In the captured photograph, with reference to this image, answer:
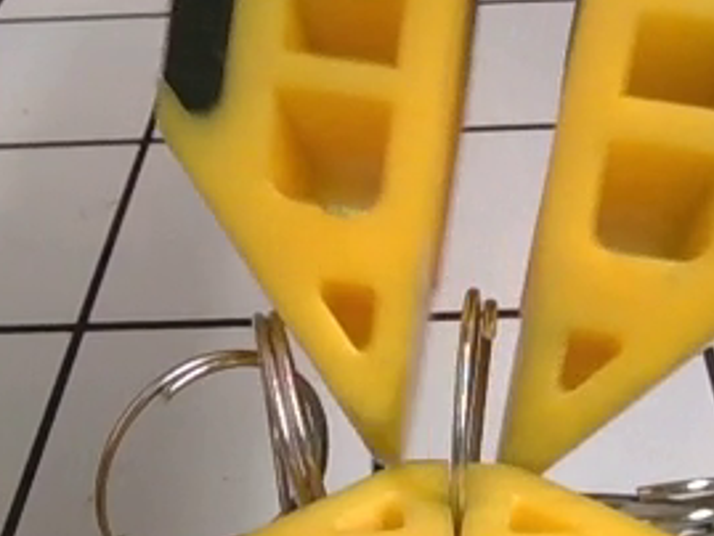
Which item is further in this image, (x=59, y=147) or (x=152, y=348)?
(x=59, y=147)

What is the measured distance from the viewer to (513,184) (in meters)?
0.39

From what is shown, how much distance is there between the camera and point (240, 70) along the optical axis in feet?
0.31

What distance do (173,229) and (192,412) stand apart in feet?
0.28

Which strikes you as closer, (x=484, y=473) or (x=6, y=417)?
(x=484, y=473)

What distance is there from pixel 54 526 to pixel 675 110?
25.3cm

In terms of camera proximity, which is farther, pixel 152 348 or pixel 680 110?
pixel 152 348

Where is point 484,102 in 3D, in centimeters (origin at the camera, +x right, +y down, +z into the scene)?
(5.2, -6.8, 42.4)

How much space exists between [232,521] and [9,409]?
3.30 inches

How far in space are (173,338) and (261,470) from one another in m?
0.06

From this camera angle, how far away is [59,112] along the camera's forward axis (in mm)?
447

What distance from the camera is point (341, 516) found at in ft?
0.28

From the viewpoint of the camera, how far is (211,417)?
1.060 feet

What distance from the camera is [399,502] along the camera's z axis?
87 mm

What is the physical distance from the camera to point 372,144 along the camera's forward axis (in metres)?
0.10

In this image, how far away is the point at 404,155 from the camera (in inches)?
3.66

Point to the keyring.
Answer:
(473, 354)

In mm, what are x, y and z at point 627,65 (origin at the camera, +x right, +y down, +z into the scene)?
(24, -18, 90)
